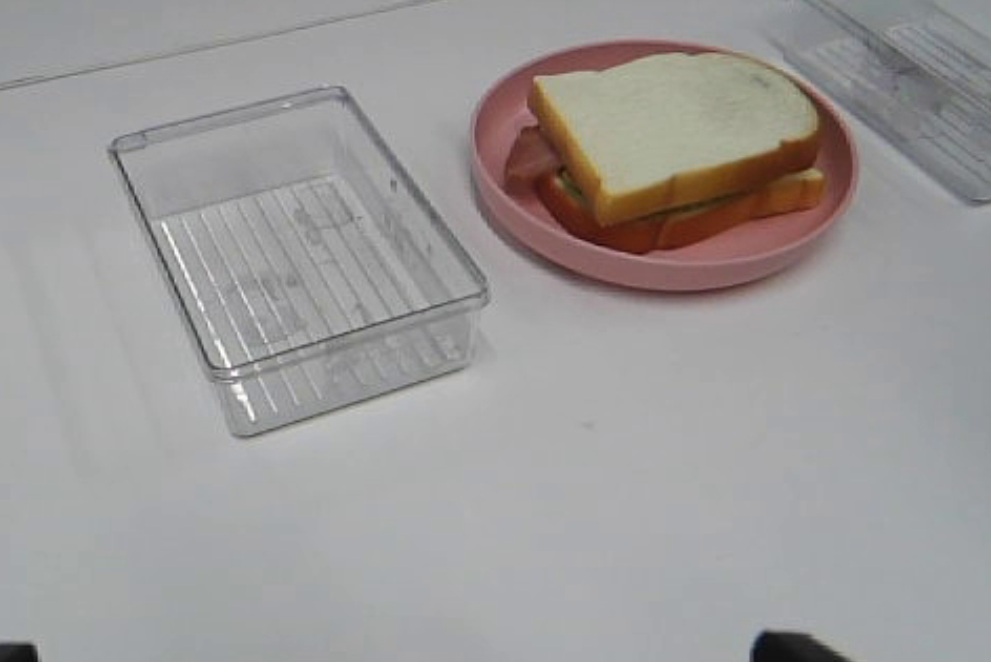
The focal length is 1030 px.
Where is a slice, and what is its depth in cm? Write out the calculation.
Pixel: (664, 131)
Endpoints: (562, 153), (802, 93)
Apparent span = sqrt((802 - 562)^2 + (153 - 93)^2) = 247 px
Physical span: about 13.9 cm
Distance from the camera = focal length * physical span / apparent span = 1030 * 13.9 / 247 = 58.0 cm
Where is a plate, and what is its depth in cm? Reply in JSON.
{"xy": [763, 246], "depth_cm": 54.8}
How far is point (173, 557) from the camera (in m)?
0.431
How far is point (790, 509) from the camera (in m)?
0.446
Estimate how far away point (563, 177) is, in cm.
55.7
